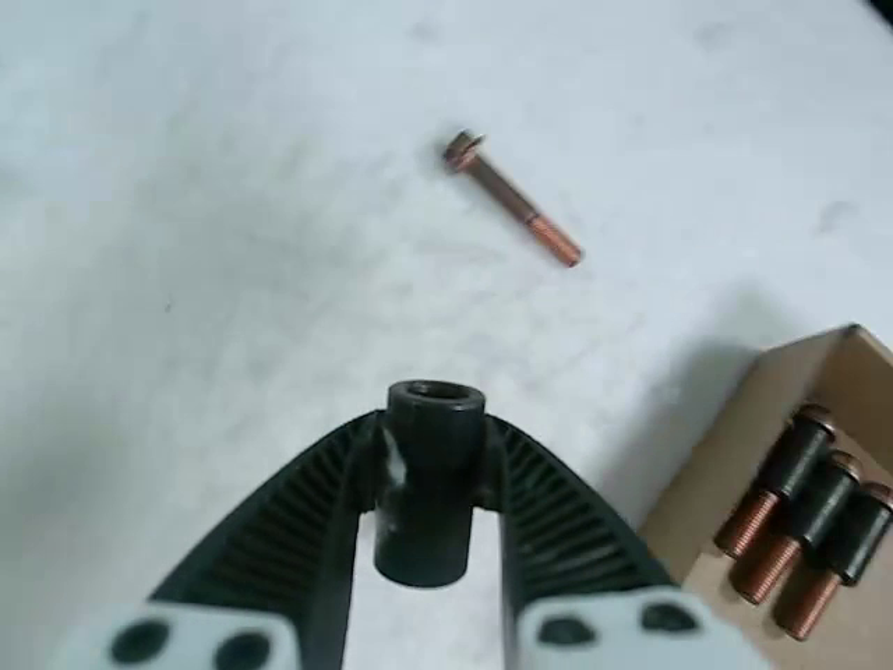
- what is distance of the copper bolt to the camera
- 9.9 in
- What's the distance to the black sleeve from the camera position?
- 4.8 in
- how long is the black sleeve actually, not in the image
- 1.6 in
- Measure the straight-line distance from the black sleeve @ [429, 476] to the copper bolt @ [512, 198].
- 6.1 in
- How wide does the hand have to open to take the black sleeve?
- 0.8 in
